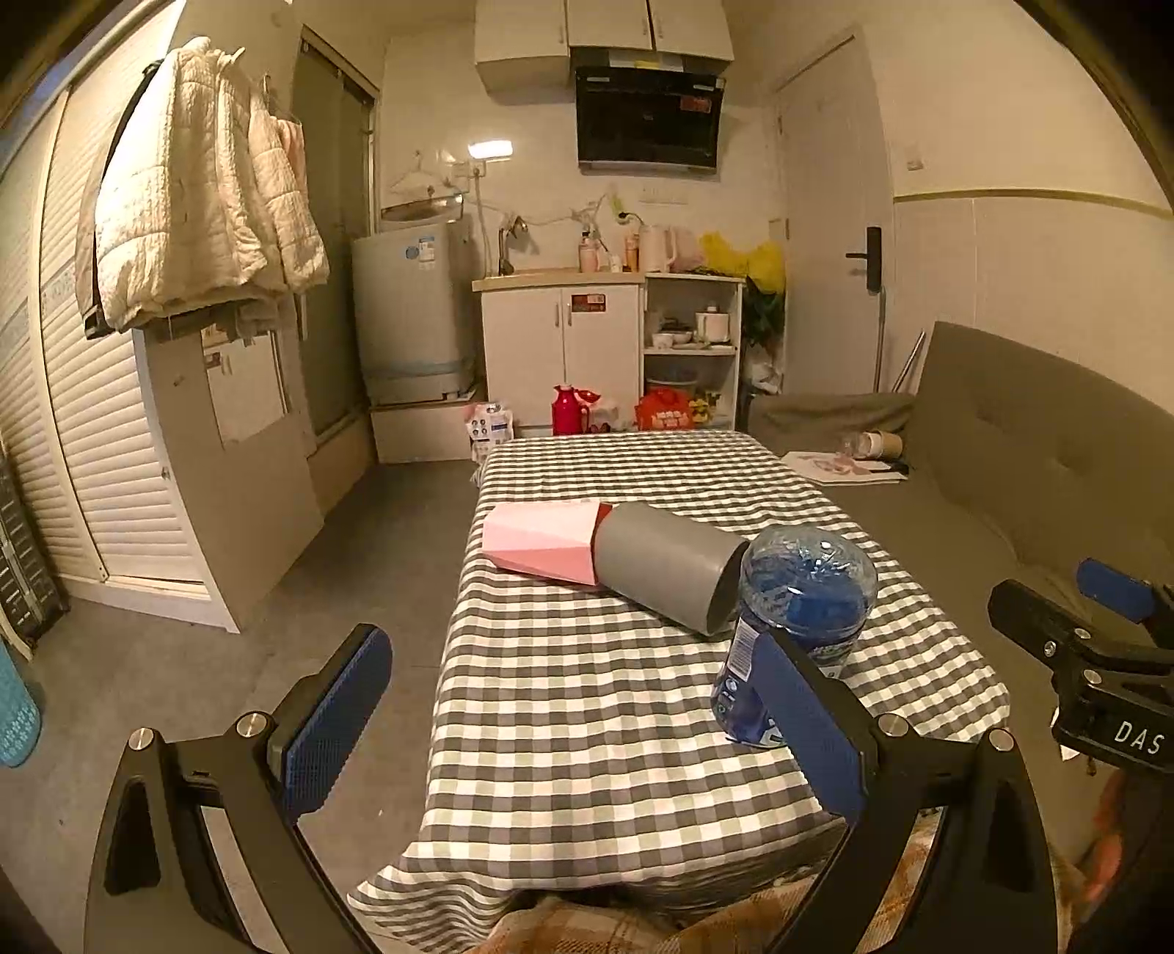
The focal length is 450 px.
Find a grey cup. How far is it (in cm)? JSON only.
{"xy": [668, 574], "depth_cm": 28.2}
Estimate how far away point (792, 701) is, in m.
0.083
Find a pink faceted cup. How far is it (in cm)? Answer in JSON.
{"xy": [544, 539], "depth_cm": 33.1}
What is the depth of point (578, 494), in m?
0.496
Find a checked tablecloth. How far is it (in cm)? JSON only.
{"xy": [587, 742], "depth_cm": 22.3}
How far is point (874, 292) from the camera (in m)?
1.244
